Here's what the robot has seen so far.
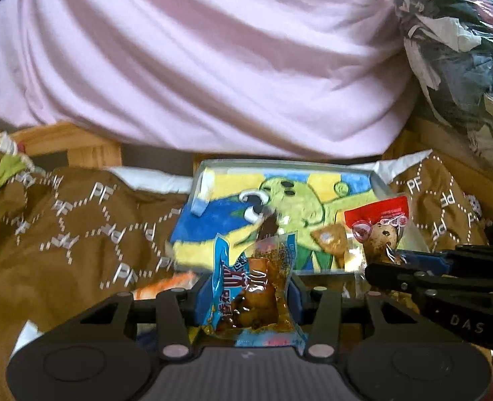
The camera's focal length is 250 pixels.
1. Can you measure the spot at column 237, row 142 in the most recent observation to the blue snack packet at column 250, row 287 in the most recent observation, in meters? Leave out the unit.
0.350
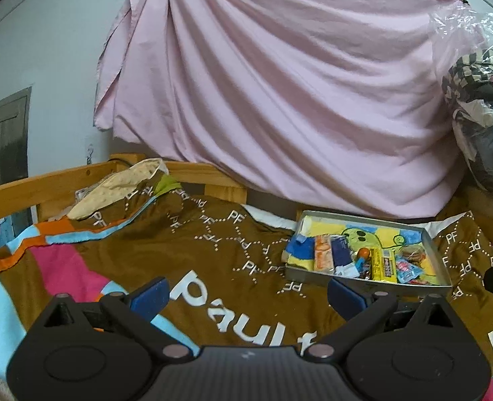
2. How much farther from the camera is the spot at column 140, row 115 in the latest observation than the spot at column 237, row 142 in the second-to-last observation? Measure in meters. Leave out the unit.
0.195
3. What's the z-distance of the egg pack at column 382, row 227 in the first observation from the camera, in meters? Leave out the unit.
0.183
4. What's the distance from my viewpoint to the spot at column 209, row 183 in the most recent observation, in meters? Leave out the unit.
0.689
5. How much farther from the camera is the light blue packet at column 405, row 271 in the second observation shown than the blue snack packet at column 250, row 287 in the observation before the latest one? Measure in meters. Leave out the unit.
0.262
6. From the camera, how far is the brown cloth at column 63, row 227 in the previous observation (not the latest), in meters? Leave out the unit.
0.270
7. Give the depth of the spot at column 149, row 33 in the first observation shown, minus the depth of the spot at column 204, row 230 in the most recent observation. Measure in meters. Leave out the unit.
-0.179
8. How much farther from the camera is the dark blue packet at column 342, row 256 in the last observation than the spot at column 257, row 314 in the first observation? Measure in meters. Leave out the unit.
0.350
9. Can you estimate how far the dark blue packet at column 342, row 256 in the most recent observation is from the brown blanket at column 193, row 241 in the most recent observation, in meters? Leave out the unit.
0.305
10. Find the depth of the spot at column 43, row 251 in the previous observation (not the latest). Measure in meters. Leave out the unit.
0.224
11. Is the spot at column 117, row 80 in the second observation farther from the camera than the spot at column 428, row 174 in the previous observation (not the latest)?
Yes.
